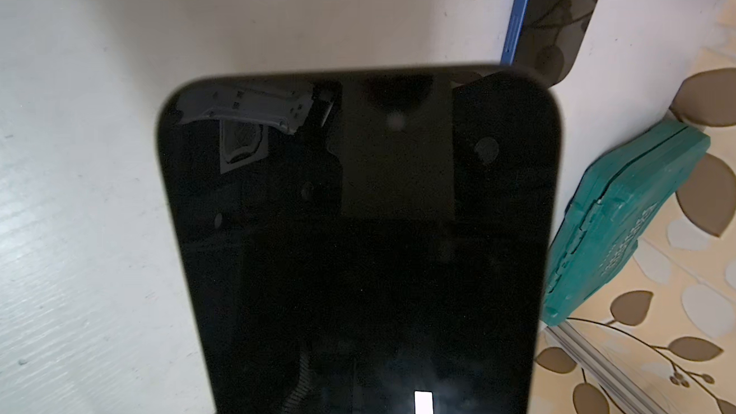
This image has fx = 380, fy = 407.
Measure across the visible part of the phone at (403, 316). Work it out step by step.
Real span ≈ 7.2 cm
Opposite edges: (197, 320), (538, 314)
Span in pixels = √((538 - 197)² + (320 - 314)²) = 341 px
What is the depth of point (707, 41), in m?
0.415
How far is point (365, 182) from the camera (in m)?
0.072
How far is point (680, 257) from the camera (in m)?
0.565
